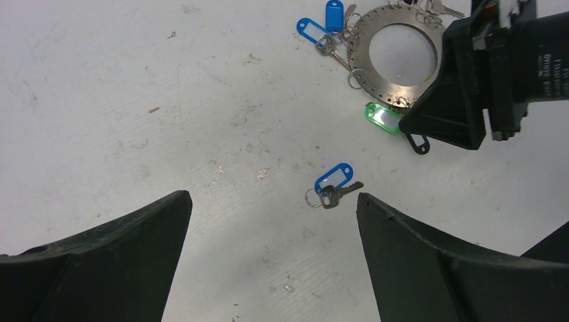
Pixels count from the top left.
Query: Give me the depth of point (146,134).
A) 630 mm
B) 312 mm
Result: B
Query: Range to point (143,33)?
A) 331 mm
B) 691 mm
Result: A
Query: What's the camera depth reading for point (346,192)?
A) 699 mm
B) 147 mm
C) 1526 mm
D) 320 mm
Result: D
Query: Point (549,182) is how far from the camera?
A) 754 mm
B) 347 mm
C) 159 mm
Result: B
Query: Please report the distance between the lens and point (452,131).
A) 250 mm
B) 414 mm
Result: A
